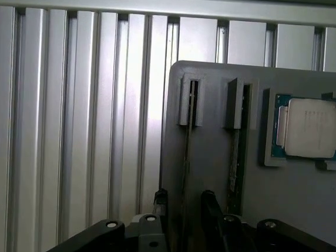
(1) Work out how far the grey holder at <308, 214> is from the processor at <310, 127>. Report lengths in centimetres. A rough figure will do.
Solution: 7 cm.
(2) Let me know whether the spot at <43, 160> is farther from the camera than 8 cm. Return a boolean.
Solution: True
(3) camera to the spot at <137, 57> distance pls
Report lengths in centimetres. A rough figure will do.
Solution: 19 cm.
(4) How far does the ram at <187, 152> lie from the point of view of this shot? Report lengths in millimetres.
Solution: 173 mm.
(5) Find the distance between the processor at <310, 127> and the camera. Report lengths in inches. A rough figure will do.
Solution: 7 in.
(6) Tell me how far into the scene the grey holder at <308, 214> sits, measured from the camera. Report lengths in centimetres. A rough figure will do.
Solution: 18 cm.
